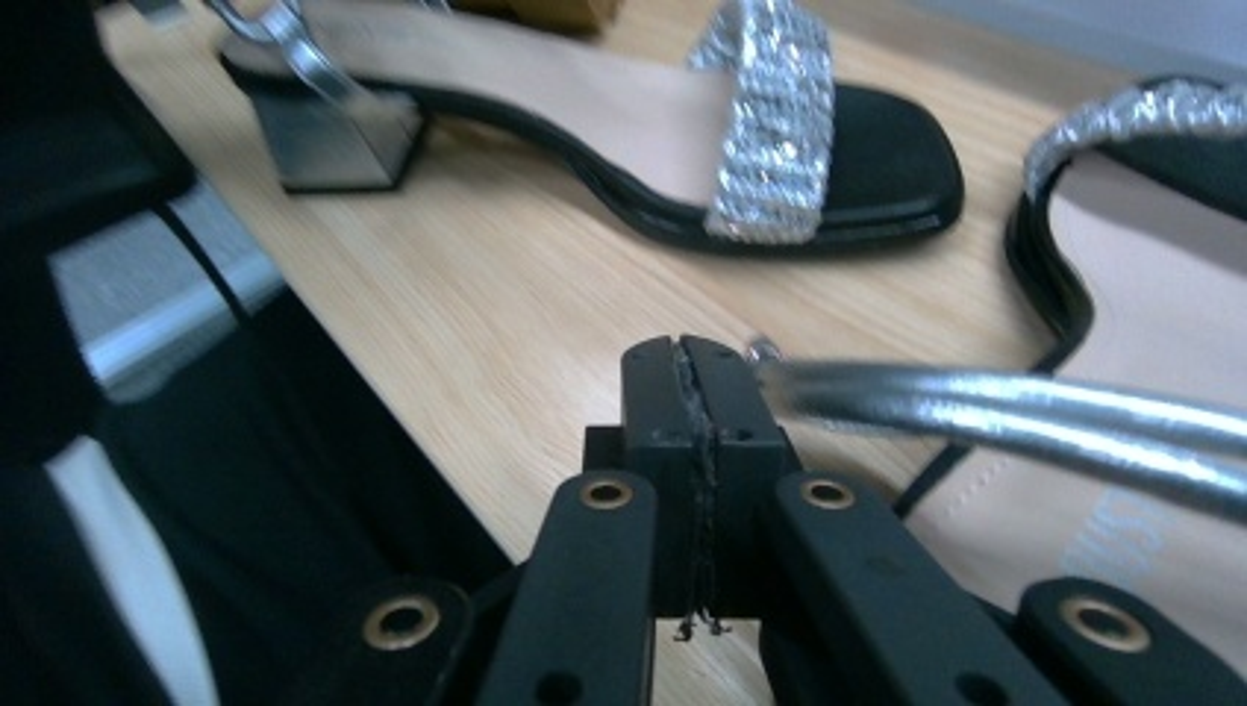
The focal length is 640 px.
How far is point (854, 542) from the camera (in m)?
0.06
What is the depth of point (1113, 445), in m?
0.08
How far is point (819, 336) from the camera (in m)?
0.18
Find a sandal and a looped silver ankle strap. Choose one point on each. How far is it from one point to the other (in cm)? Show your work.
Sandal: at (751, 192), depth ≈ 17.7 cm
Looped silver ankle strap: at (763, 42), depth ≈ 18.7 cm
Gap across the image ≈ 4.7 cm
Depth gap = 18.7 - 17.7 = 1.0 cm
Straight-line distance = √(gap across the image² + depth gap²) = √(4.7² + 1.0²) = 4.8 cm
